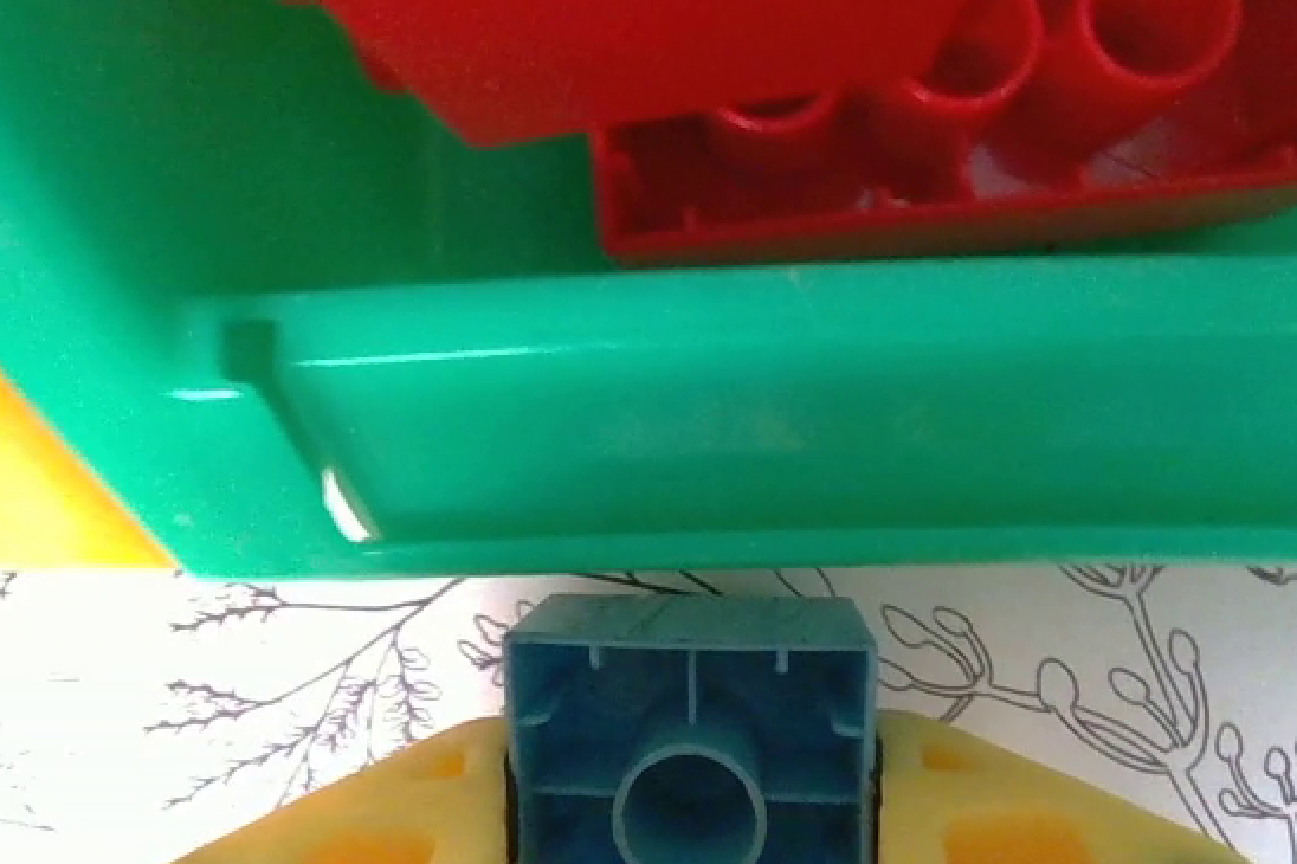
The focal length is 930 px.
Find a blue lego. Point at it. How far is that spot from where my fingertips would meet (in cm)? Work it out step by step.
Where the fingertips would meet: at (688, 768), depth ≈ 9.3 cm
Blue lego: at (694, 734), depth ≈ 8.0 cm
Forward = object depth - fingertip depth = 8.0 - 9.3 = -1.3 cm
Right of the fingertips ≈ 0.0 cm
Down from the fingertips ≈ -0.8 cm
Distance = √(forward² + right² + down²) = √((-1.3)² + 0.0² + (-0.8)²) = 1.5 cm
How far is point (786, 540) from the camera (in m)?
0.07
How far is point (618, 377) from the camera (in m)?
0.06
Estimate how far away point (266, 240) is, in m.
0.07
